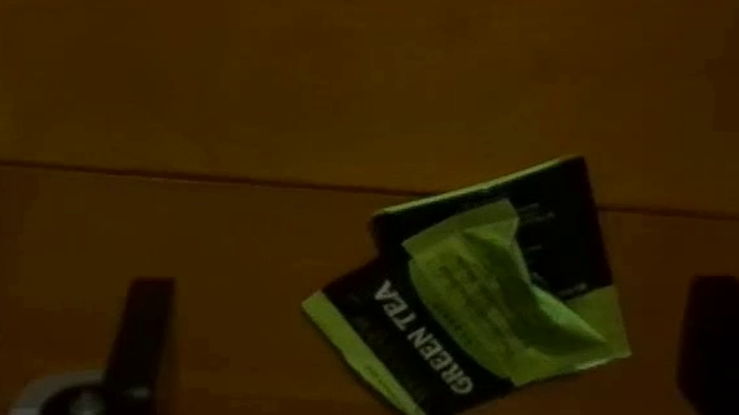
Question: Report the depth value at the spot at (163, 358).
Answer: Approx. 131 millimetres.

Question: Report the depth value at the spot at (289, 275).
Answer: Approx. 313 millimetres.

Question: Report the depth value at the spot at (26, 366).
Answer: Approx. 323 millimetres.

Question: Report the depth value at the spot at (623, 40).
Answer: Approx. 284 millimetres.

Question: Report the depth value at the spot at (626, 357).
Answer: Approx. 326 millimetres.

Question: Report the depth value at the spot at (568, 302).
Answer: Approx. 316 millimetres.

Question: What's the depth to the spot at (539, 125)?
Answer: Approx. 294 millimetres.

